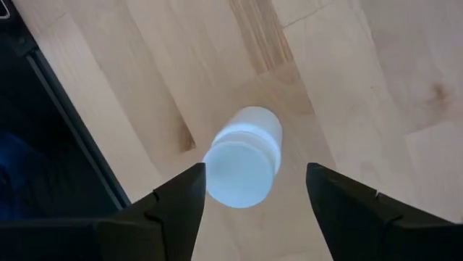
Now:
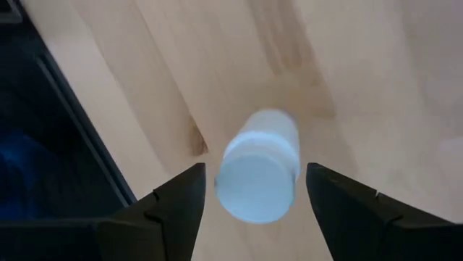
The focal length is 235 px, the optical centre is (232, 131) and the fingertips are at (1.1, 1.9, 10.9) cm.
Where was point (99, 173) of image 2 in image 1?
[90, 171]
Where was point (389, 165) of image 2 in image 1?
[363, 157]
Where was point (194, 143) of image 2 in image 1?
[182, 140]
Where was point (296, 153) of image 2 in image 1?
[279, 146]
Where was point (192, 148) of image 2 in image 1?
[180, 145]
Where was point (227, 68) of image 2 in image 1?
[214, 68]
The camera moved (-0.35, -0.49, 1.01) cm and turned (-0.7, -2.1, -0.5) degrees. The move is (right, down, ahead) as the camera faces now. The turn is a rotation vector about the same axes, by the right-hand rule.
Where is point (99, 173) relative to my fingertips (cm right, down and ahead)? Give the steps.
In image 1: (90, 171)
Lens distortion: small
Without the rotation = (90, 171) rotated by (0.7, 2.1, 0.5) degrees = (101, 166)
Parallax in y = 166 - 173 = -7 px, too small to triangulate
Depth by eye ≈ 21.5 cm
Right of the camera = (x - centre x) × depth / focal length = (99 - 232) × 21.5 / 235 = -12.2 cm
Down from the camera = (y - centre y) × depth / focal length = (173 - 131) × 21.5 / 235 = 3.8 cm
From the fingertips = (right, down, depth) - fingertips = (-12.2, 3.8, 21.5) - (1.1, 1.9, 10.9) = (-13.3, 1.9, 10.6) cm
Between the fingers? no
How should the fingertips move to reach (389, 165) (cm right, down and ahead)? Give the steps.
In image 1: (363, 157)
Lens distortion: small
Without the rotation = (363, 157) rotated by (0.7, 2.1, 0.5) degrees = (374, 156)
Parallax in x = 374 - 389 = -15 px
Pixels from centre = 374 - 232 = 142 px
Depth = (focal length × move right - pixels from centre × move ahead) / parallax = (235 × (-0.35) - 142 × 1.01) / (-15) = (-82.25 - 143.42) / (-15) = -225.67 / (-15) = 15.0 cm
Right of the camera ≈ 10.2 cm
Down from the camera ≈ 2.2 cm
From the fingertips = (right, down, depth) - fingertips = (10.2, 2.2, 15.0) - (1.1, 1.9, 10.9) = (9.1, 0.3, 4.1) cm
Between the fingers? no
